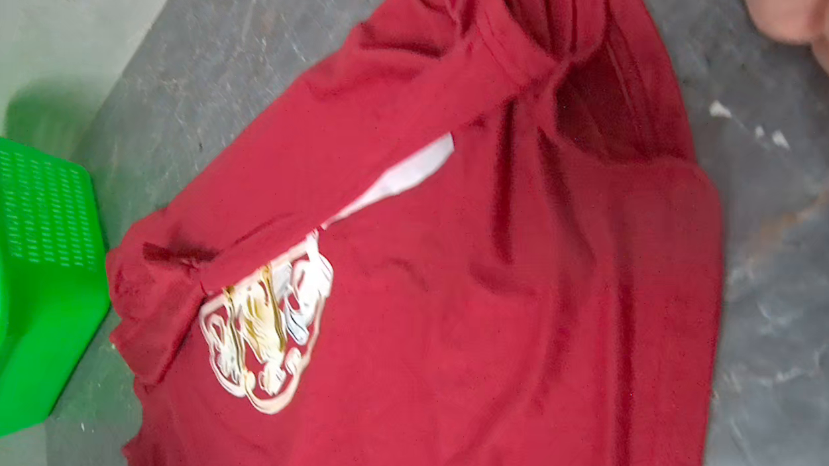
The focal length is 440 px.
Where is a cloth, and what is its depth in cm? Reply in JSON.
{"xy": [429, 372], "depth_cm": 24.9}
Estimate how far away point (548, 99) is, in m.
0.207
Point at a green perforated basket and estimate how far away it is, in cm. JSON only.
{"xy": [18, 290], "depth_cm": 41.5}
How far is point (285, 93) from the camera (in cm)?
32.9
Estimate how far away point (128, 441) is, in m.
0.467
